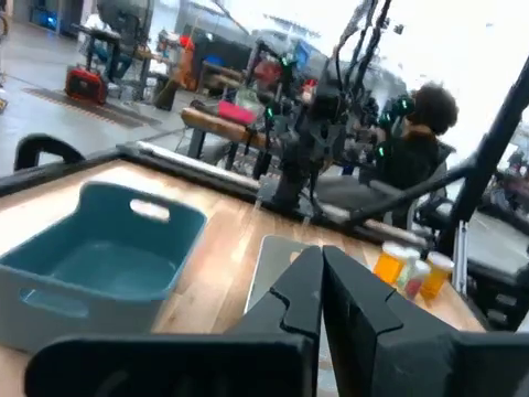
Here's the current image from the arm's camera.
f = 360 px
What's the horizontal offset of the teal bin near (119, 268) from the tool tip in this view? 8.4 in to the left
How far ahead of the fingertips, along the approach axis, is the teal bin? 10.3 in
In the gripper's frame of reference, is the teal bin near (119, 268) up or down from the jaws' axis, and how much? 6.2 in down
